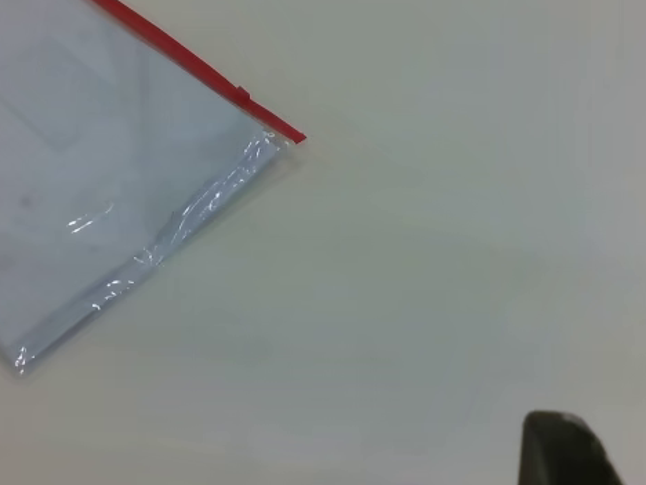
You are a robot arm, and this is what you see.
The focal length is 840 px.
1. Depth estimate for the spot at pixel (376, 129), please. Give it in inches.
Somewhere near 22.7 inches.
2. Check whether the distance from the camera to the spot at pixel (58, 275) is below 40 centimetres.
No.
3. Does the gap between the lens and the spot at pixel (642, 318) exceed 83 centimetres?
No.
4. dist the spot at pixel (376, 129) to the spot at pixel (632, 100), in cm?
About 18.7 centimetres, straight-line.
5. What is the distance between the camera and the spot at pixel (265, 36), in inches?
The camera is 24.2 inches from the spot at pixel (265, 36).
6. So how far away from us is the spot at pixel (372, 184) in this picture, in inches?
The spot at pixel (372, 184) sits about 21.8 inches away.
